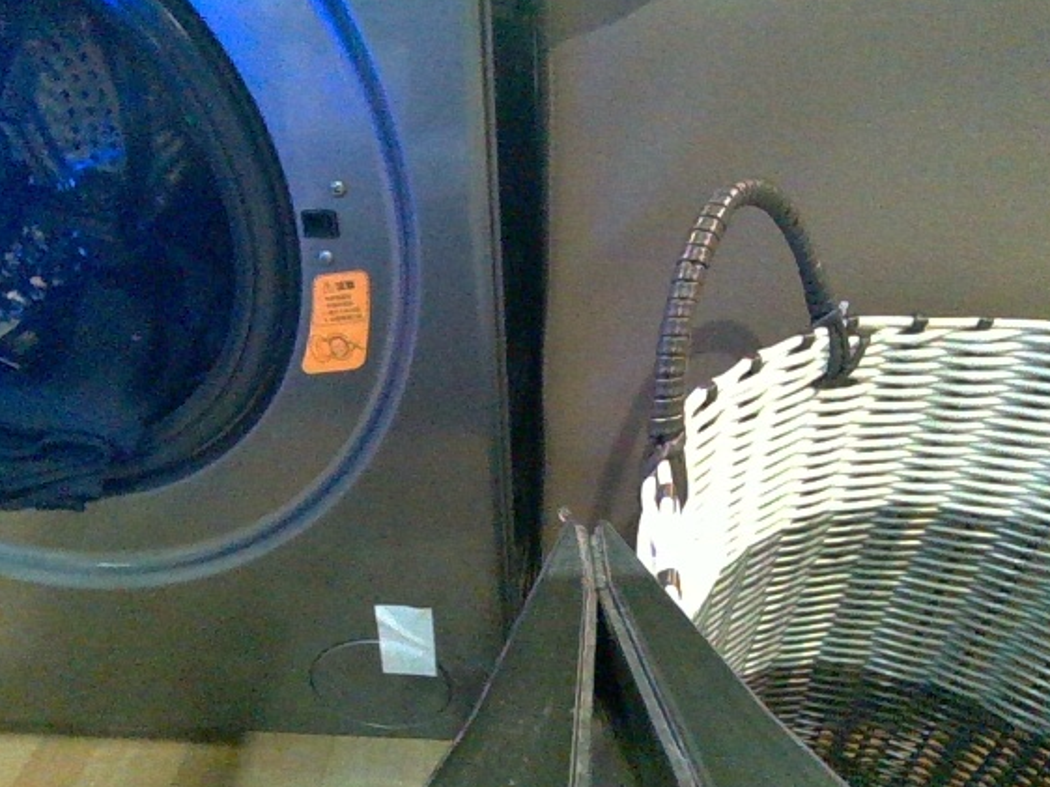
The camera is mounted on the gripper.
open gripper how much for the orange sticker in millimeters? 32
